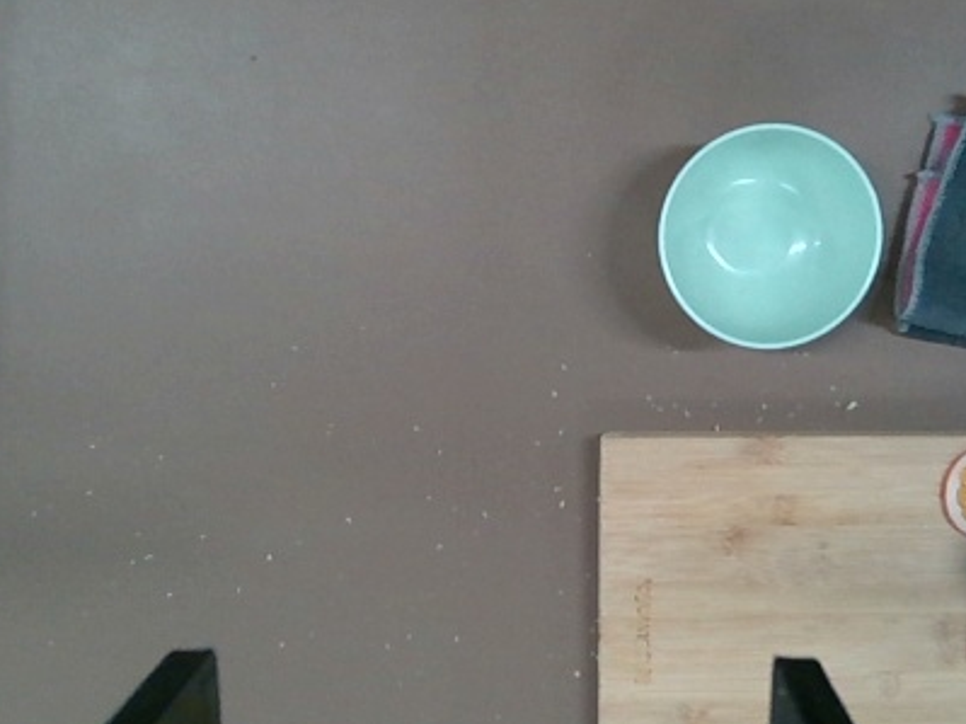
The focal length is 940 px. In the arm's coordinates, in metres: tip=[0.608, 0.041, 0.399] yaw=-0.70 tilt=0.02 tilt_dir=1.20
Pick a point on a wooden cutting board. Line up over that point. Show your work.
Wooden cutting board: at (756, 550)
Spot straight below the gripper: (545, 372)
Error right in the image ≈ 0.125 m
Error up in the image ≈ -0.108 m
Image right, in the arm's axes = (cos(yaw), sin(yaw)) = (cos(-0.70), sin(-0.70)) = (0.765, -0.644)
Image up, in the arm's axes = (-sin(yaw), cos(yaw)) = (0.644, 0.765)
Move = error right * image right + error up * image up = 0.125 * (0.765, -0.644) + (-0.108) * (0.644, 0.765) = (0.026, -0.163) m
New position = tip + move = (0.608, 0.041) + (0.026, -0.163) = (0.634, -0.122) m
Distance to move = sqrt(0.026^2 + (-0.163)^2) = 0.165 m
Already lined up (within 0.02 m)? 0.165 >= 0.02, so no
